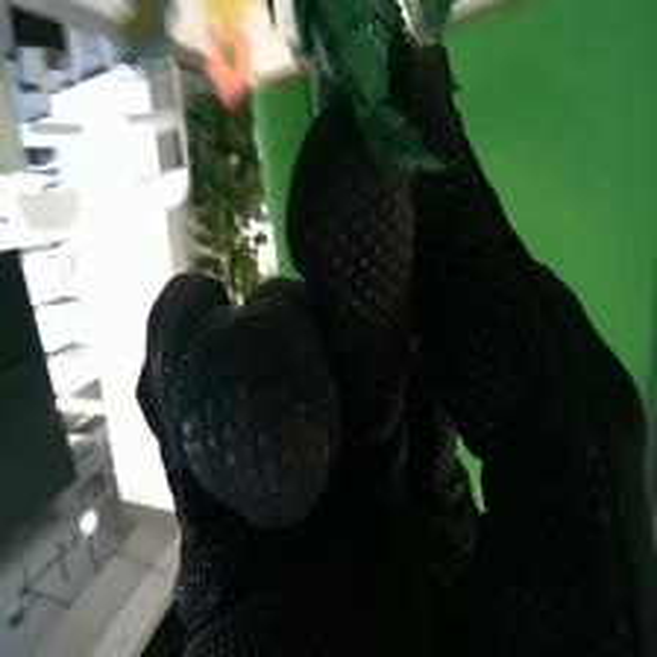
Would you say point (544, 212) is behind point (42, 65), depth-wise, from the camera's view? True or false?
False.
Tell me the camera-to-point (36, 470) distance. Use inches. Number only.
30.8
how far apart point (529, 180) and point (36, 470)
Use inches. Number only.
58.6
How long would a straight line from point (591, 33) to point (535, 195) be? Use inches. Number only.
11.5
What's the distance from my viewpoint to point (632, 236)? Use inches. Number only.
41.6
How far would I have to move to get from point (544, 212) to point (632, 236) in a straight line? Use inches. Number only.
10.1
